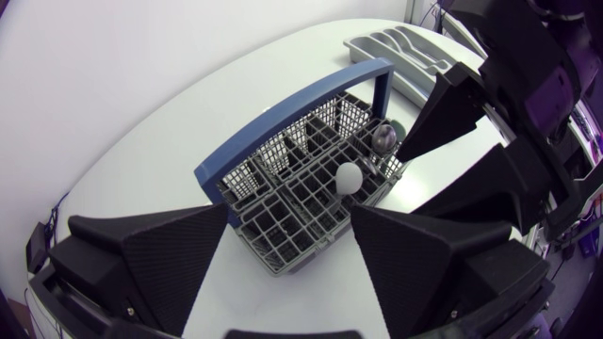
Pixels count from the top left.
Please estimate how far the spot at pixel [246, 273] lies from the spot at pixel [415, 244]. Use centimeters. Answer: around 29.5 cm
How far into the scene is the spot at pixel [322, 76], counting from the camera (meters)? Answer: around 0.504 m
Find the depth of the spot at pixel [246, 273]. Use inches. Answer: around 11.0 in
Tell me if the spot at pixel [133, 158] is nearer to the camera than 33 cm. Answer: no
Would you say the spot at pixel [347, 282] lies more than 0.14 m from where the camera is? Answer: yes
